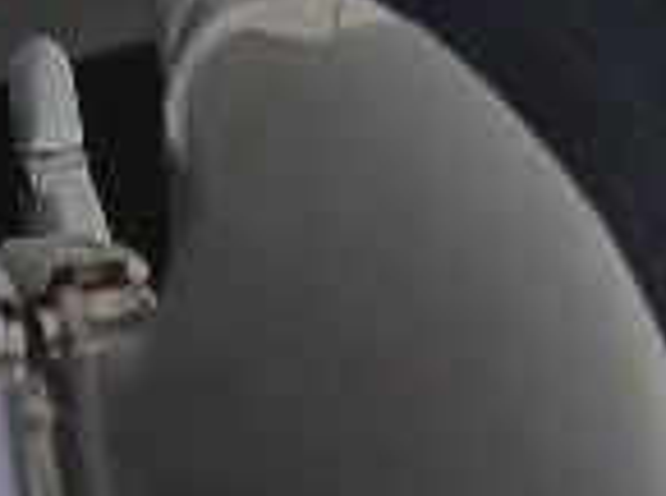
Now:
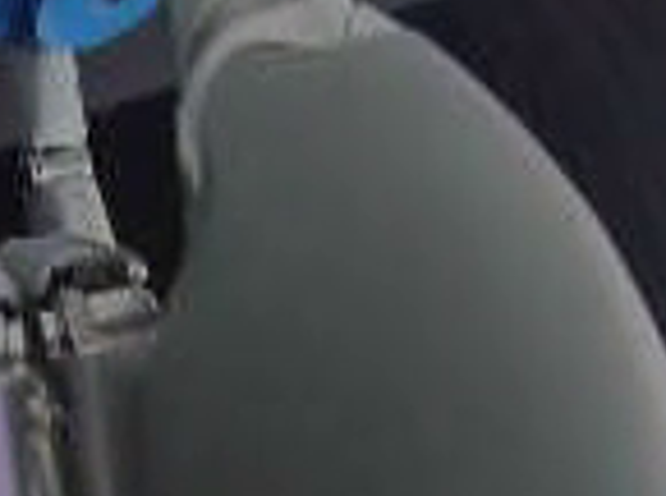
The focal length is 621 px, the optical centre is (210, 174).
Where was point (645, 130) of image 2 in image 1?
[620, 127]
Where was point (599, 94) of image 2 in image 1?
[575, 88]
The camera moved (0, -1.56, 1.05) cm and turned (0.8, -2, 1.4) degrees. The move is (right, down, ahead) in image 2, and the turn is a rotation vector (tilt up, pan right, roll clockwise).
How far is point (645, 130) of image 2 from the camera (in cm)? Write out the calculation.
In image 1: (620, 127)
Lens distortion: too large to triangulate
Estimated depth ≈ 143.3 cm
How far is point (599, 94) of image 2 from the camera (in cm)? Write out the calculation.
In image 1: (575, 88)
Lens distortion: too large to triangulate
Estimated depth ≈ 136.7 cm
